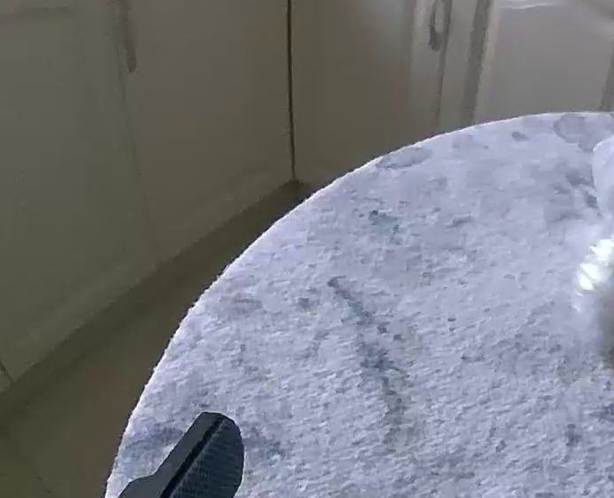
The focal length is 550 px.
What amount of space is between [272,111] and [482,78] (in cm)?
46.1

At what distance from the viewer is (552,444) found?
0.521 ft

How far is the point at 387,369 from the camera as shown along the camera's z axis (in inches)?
7.46

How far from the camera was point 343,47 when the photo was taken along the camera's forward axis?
103.7 centimetres

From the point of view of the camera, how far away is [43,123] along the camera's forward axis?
0.785 m

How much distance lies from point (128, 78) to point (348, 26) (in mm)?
414

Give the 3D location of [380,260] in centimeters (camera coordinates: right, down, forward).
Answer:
(3.1, 0.5, 23.5)

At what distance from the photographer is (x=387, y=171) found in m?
0.291

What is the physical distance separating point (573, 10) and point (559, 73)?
10.7cm

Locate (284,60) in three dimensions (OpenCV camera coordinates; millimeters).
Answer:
(-61, -383, 1122)

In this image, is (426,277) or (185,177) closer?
(426,277)

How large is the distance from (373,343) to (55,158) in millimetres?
785

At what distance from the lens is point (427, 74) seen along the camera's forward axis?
0.942 m

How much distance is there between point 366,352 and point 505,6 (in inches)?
30.09

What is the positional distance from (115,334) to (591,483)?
3.401 ft

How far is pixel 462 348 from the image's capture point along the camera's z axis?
7.64 inches

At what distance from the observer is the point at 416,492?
15.2 cm

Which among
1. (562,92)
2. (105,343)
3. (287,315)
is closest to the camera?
(287,315)

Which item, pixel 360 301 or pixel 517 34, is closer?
pixel 360 301

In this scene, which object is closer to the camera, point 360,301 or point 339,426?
point 339,426

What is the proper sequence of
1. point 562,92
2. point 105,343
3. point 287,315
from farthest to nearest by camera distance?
point 105,343 → point 562,92 → point 287,315

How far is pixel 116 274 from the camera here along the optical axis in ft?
3.379

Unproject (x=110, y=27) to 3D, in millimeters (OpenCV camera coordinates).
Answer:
(-328, -336, 804)
